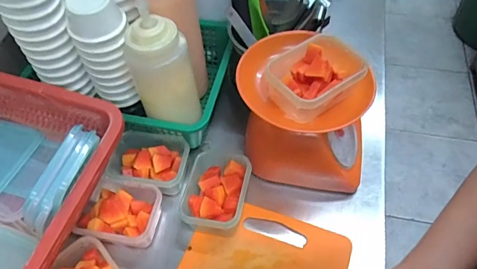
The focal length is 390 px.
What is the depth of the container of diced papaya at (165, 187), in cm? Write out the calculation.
Endpoints: (115, 149), (185, 171)
True span ~ 10.5 cm
Apparent span = sqrt((185 - 115)**2 + (171 - 149)**2) = 73 px
Depth = focal length * true span / apparent span = 390 * 10.5 / 73 = 56.1 cm
